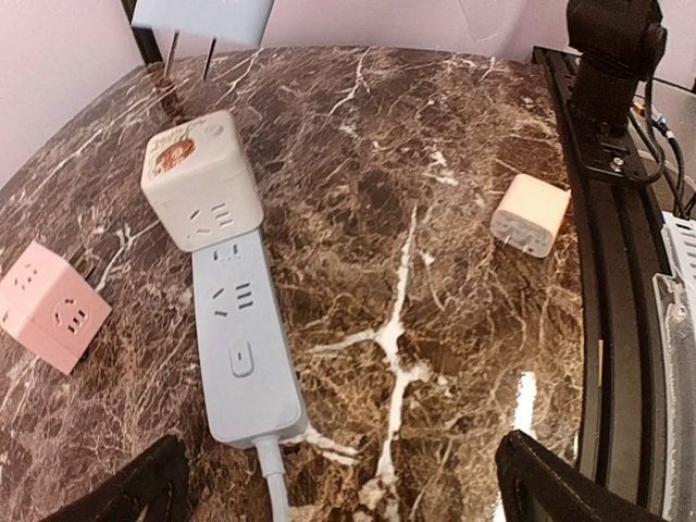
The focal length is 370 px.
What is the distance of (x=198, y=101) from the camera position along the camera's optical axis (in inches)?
16.32

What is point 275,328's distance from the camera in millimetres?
178

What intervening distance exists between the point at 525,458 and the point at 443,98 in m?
0.350

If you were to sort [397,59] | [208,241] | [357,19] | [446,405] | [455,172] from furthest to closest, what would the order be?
[357,19] > [397,59] > [455,172] > [208,241] > [446,405]

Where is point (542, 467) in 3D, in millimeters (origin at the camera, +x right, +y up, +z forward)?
(50, -50, 72)

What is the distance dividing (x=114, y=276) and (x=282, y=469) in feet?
0.653

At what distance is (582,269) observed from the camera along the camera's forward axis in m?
0.208

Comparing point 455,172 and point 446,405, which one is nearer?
point 446,405

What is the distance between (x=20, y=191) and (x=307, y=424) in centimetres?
49.4

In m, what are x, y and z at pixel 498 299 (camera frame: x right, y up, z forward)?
(0.093, -0.021, 0.203)

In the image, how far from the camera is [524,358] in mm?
179

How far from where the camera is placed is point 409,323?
0.201 meters

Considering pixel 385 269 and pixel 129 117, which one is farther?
pixel 129 117

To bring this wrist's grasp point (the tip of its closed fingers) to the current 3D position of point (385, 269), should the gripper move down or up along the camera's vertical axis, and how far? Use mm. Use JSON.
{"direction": "up", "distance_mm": 50}

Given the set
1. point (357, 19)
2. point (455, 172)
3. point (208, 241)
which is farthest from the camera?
point (357, 19)

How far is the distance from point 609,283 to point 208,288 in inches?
9.67

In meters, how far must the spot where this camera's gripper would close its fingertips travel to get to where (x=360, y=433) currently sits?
0.081

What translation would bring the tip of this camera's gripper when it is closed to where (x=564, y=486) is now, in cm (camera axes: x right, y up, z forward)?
(4.7, 0.5, -3.1)

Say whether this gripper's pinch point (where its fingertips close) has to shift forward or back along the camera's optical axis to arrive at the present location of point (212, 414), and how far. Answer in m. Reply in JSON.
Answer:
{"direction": "forward", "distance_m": 0.061}

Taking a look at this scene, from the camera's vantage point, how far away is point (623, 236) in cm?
21.7

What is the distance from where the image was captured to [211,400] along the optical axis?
0.517 ft

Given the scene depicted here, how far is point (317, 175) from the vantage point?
28.9cm

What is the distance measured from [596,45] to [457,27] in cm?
29.4

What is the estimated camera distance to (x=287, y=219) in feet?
0.861

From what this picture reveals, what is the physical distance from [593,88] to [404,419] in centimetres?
31.9

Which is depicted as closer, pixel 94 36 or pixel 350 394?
pixel 350 394

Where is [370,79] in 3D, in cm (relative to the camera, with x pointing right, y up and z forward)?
(3.6, 20.7, 38.9)
